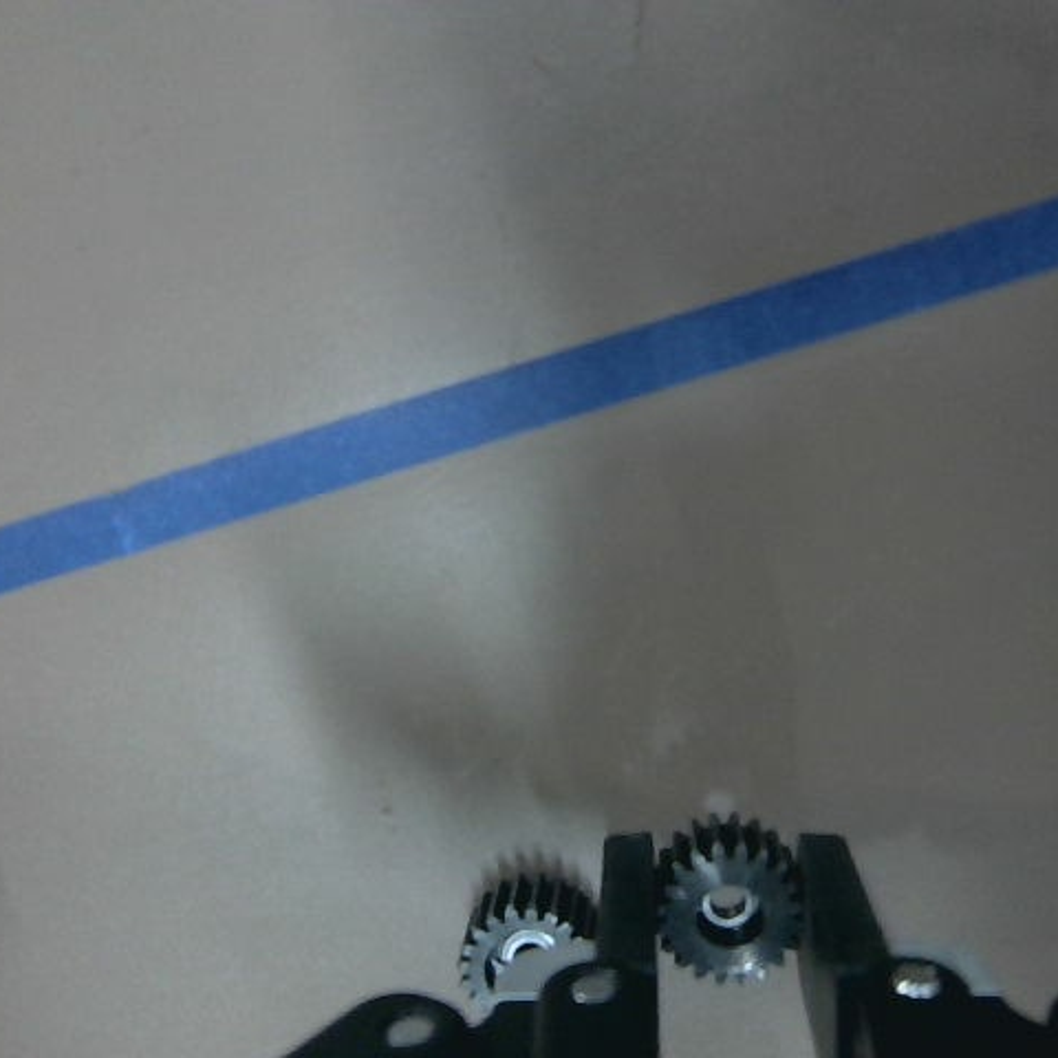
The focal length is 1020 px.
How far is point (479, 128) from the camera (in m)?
0.148
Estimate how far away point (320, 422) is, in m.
0.155
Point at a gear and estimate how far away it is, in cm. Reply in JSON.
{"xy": [730, 926], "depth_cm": 15.0}
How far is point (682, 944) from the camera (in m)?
0.149
